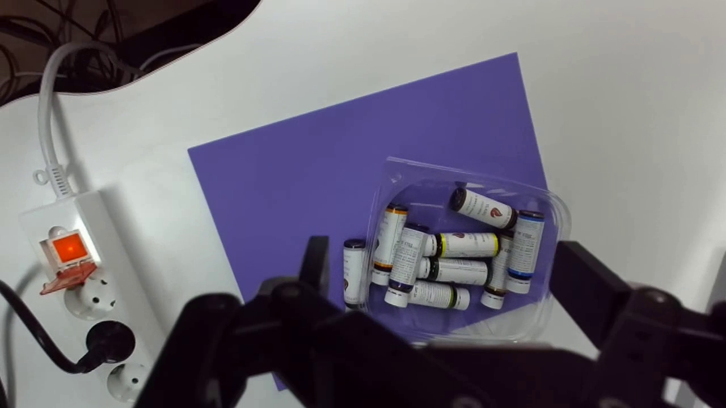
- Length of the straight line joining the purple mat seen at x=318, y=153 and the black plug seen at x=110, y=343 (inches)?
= 9.4
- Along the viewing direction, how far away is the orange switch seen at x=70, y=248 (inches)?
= 13.6
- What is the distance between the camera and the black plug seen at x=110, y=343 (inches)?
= 13.7
